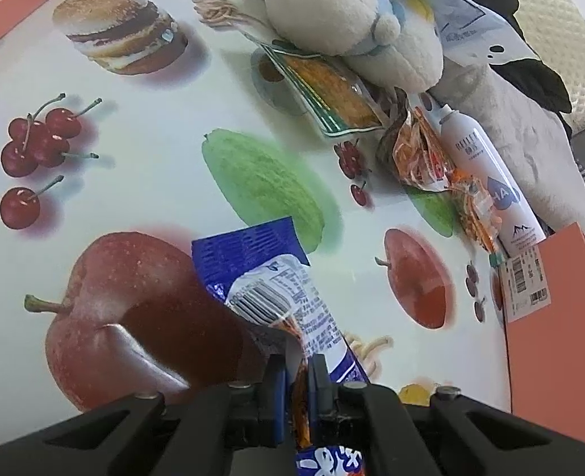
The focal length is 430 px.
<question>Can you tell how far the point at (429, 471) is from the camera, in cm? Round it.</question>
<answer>6 cm</answer>
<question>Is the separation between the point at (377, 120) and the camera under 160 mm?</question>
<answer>no</answer>
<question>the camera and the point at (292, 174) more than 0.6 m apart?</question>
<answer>no</answer>
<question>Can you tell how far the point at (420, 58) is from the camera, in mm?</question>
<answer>397 mm</answer>
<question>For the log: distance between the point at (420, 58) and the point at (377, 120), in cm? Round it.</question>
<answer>9 cm</answer>
